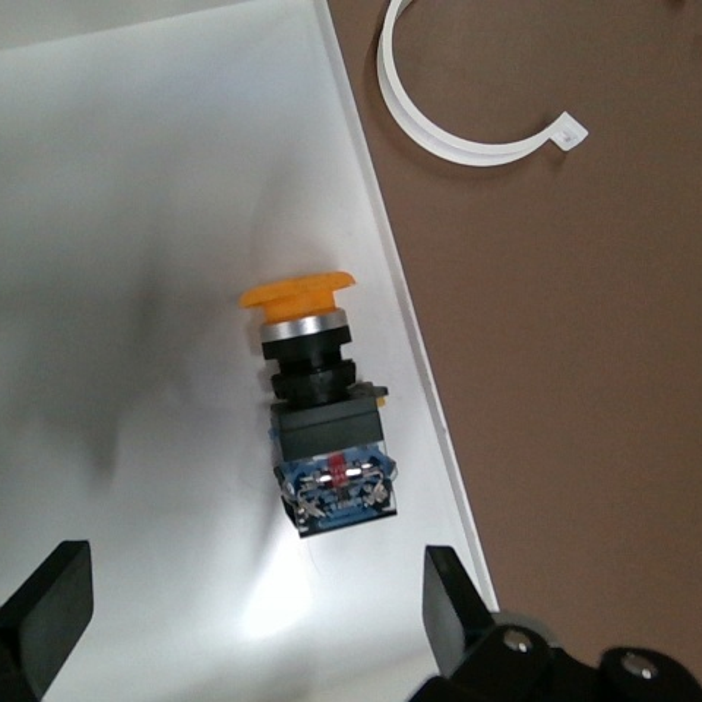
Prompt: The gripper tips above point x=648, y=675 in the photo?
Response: Yes.

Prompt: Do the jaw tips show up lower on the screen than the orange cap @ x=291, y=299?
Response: Yes.

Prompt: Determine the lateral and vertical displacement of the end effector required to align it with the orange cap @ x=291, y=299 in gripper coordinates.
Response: In the end effector's frame, pointing the fingers straight at the orange cap @ x=291, y=299 calls for a shift of 8 mm right and 74 mm up.

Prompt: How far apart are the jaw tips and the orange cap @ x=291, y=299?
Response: The Euclidean distance from the gripper fingertips to the orange cap @ x=291, y=299 is 83 mm.

